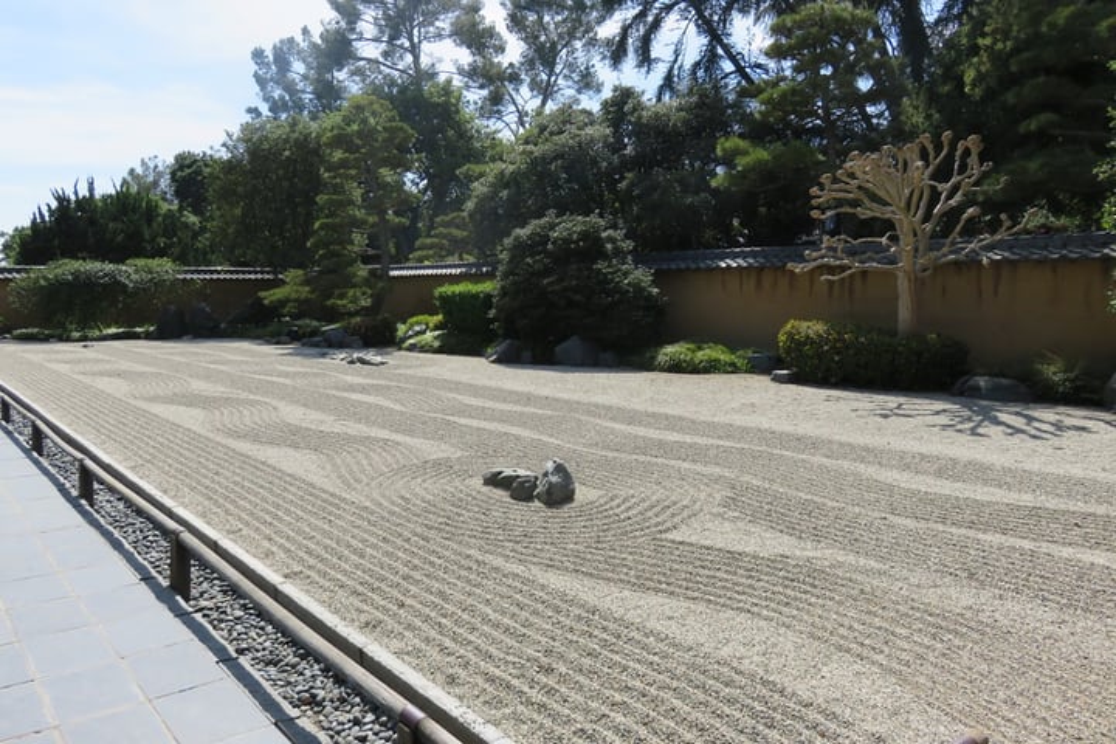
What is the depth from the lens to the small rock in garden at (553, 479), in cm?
516.0
